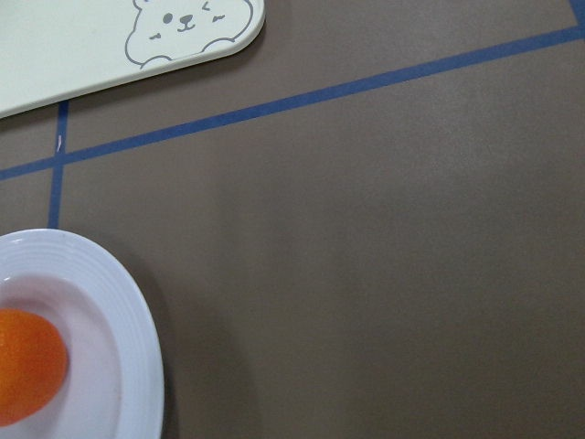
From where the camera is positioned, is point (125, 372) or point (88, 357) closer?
point (125, 372)

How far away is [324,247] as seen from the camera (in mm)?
268

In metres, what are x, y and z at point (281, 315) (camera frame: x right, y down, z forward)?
(-0.008, 0.060, 0.262)

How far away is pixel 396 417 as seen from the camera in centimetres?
23.0

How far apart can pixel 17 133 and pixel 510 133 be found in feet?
1.286

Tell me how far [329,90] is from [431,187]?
0.331 ft

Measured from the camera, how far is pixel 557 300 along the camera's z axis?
0.225 meters

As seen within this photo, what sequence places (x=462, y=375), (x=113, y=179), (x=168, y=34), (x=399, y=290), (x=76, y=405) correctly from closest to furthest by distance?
(x=462, y=375), (x=399, y=290), (x=76, y=405), (x=113, y=179), (x=168, y=34)

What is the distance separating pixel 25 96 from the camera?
14.89 inches

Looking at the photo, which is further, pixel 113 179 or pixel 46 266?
pixel 113 179

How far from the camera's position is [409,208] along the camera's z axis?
0.260 meters

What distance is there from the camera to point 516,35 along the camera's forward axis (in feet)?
0.900

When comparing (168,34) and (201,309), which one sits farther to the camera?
(168,34)

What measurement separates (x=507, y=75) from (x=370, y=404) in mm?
218

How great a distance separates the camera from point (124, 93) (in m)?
0.351

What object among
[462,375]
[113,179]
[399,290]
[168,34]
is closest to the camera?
[462,375]

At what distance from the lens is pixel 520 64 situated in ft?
0.880

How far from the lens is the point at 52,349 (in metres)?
0.272

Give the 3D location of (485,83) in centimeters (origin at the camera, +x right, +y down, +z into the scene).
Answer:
(12.3, -8.6, 27.1)

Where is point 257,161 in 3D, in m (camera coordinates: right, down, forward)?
(-0.026, -0.040, 0.298)

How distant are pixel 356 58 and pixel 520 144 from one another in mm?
125

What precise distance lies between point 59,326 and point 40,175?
13.4 centimetres

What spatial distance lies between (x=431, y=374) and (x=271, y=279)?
0.357ft
